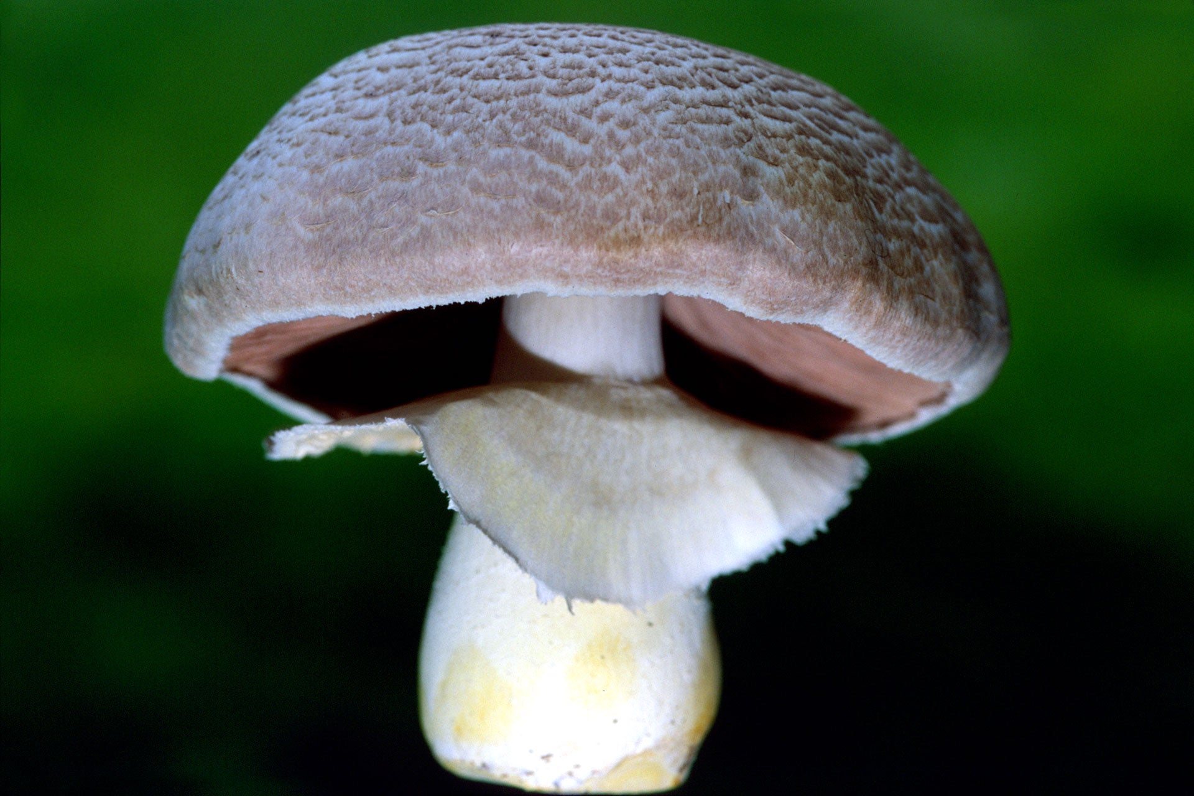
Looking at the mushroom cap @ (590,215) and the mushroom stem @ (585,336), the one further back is the mushroom stem.
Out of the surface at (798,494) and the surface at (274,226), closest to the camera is the surface at (274,226).
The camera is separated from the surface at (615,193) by four inches.
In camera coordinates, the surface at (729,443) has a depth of six inches.
